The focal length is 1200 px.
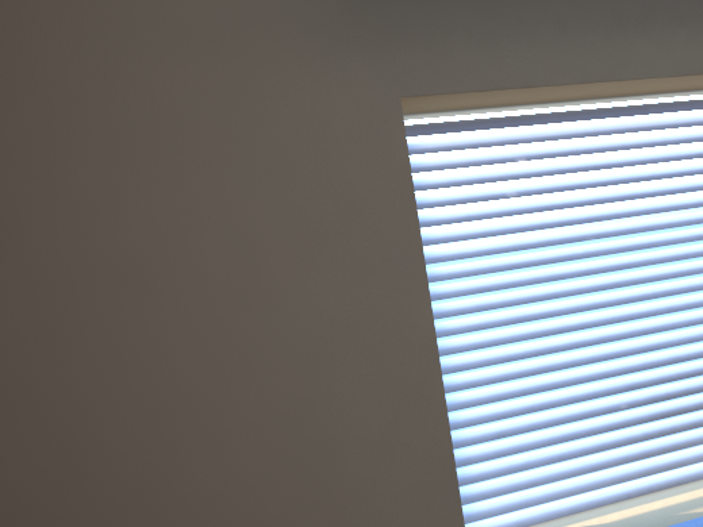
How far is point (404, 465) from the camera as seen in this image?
3435 millimetres

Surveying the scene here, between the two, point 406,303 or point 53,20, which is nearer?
point 53,20

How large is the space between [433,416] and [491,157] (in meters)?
1.00

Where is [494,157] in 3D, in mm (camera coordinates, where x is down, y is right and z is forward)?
(-359, 483, 4025)

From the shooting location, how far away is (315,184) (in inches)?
134

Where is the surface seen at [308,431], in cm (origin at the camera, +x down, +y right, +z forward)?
(46, -11, 333)

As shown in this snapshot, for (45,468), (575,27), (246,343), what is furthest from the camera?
(575,27)

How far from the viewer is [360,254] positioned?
11.2ft

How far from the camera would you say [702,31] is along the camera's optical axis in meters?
3.96

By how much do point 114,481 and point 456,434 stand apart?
1.23 meters

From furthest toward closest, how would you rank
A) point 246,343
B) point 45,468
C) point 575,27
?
point 575,27 > point 246,343 > point 45,468

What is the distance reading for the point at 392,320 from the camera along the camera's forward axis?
3.45 m

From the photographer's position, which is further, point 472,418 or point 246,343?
point 472,418

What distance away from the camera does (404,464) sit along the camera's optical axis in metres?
3.43

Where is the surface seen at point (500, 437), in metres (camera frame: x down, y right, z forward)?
(0.57, 0.49, 3.94)

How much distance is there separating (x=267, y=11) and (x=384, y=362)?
3.44 feet

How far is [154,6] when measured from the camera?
3.25m

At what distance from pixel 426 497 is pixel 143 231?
3.61 feet

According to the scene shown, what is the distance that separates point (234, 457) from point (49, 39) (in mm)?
1198

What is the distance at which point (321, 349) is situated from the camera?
3364 mm

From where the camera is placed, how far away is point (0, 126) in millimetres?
3080

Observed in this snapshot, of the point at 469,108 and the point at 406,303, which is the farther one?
the point at 469,108

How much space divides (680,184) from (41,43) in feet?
7.73
